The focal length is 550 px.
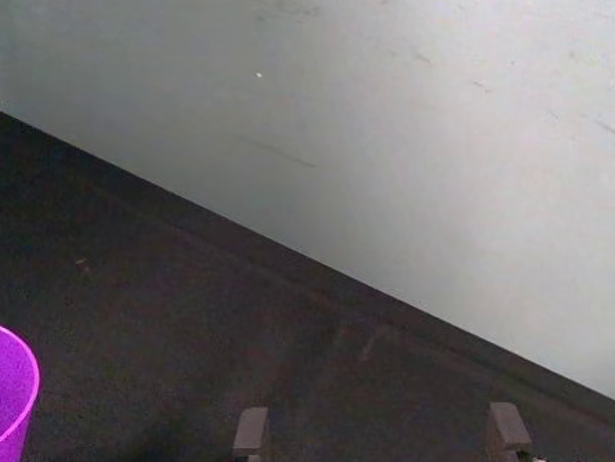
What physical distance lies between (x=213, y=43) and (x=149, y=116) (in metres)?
0.154

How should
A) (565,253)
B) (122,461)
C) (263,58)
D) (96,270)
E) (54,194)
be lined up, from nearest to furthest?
(122,461), (96,270), (54,194), (565,253), (263,58)

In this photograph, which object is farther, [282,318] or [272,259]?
[272,259]

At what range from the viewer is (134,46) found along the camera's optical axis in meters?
0.762

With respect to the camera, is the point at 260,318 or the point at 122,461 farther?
the point at 260,318

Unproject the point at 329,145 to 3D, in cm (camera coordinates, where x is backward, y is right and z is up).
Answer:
(-71.0, 3.0, 11.1)

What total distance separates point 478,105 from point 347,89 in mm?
161

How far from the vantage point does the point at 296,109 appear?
709 mm

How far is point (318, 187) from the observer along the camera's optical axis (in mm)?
739

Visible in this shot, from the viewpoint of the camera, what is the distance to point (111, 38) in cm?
77.1

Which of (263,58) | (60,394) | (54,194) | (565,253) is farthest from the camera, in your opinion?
(263,58)

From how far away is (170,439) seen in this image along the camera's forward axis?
270mm

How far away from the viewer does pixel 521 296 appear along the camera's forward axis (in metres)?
0.689

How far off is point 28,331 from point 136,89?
1.823 ft

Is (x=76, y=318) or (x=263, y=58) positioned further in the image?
(x=263, y=58)

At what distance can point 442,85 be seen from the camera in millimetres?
627

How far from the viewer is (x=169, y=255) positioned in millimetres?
385

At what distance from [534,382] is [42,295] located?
32.2cm

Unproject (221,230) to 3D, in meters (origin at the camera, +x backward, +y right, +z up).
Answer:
(-0.427, -0.066, 0.001)

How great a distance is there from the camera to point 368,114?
674mm

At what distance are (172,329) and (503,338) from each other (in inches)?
20.90

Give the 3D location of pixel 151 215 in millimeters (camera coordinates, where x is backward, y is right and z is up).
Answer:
(-418, -117, 12)

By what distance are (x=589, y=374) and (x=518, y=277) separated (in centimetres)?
16.6
